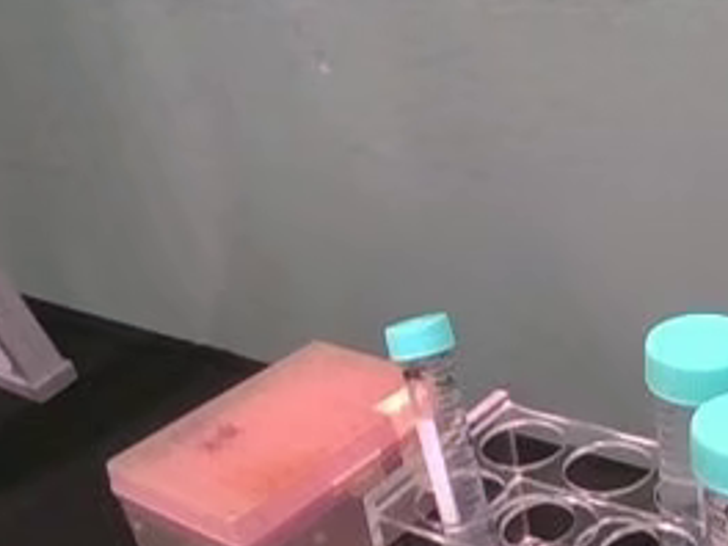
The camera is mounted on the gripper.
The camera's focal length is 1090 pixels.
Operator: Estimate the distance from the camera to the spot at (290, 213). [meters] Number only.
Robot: 1.012
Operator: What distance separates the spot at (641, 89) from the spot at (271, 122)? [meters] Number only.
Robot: 0.377
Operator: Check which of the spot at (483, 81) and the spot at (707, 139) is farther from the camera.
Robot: spot at (483, 81)
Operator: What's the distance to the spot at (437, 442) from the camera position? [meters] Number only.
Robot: 0.354
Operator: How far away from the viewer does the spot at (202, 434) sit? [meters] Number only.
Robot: 0.460
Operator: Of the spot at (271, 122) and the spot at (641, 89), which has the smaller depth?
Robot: spot at (641, 89)
